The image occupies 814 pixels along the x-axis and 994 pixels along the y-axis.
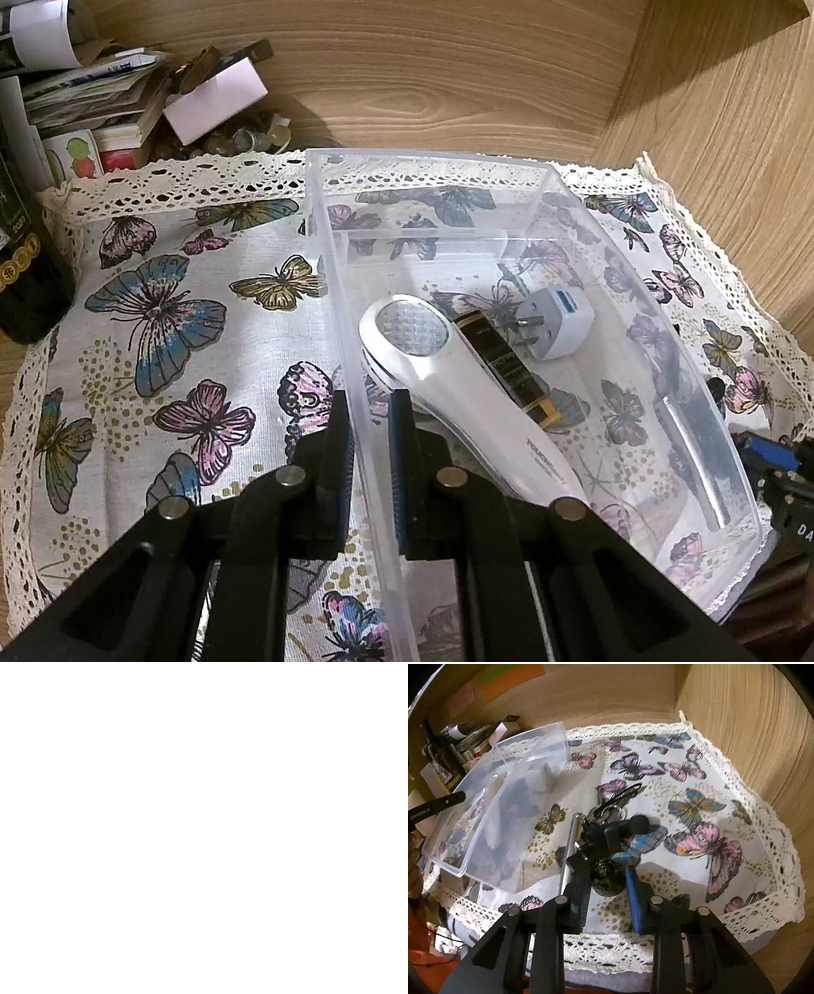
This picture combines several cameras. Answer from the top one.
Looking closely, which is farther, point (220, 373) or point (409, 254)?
point (409, 254)

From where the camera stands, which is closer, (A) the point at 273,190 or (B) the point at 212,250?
(B) the point at 212,250

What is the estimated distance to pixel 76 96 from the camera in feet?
0.406

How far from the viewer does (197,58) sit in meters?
0.182

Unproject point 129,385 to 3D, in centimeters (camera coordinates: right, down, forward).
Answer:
(-14.3, 3.2, 15.9)

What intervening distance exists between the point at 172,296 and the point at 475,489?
198 mm

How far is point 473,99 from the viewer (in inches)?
13.68

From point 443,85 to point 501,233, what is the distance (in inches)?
7.26

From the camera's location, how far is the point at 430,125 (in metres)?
0.359

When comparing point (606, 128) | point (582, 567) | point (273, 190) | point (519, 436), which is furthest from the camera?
point (606, 128)

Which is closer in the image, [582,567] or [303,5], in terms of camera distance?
[582,567]

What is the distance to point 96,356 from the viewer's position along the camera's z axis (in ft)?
0.529

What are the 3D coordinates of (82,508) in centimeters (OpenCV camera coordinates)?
(-14.7, 8.8, 11.5)

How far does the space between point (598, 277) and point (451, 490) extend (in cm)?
18.2

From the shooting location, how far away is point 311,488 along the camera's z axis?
7.7 centimetres

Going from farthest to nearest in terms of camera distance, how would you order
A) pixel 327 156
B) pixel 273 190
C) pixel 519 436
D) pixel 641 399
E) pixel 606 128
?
pixel 606 128
pixel 273 190
pixel 641 399
pixel 327 156
pixel 519 436

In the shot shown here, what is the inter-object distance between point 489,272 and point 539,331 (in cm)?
6.6

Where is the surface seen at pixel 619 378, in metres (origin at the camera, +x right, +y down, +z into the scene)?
(0.142, 0.033, 0.226)

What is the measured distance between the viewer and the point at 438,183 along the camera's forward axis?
21.9 cm

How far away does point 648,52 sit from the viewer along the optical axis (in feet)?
0.994

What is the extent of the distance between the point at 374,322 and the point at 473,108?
0.310m

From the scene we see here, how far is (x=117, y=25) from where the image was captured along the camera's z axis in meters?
0.162

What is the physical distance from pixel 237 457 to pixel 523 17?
441 millimetres
